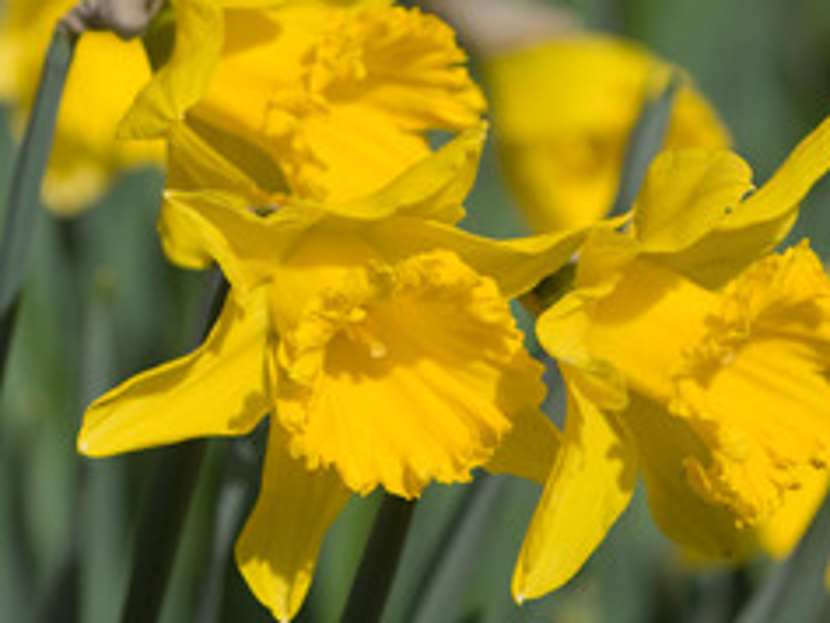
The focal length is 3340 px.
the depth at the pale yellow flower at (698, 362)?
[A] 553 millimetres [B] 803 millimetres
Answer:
A
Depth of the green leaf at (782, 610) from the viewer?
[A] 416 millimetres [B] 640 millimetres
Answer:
B
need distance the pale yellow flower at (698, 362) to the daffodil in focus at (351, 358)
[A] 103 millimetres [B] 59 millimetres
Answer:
B
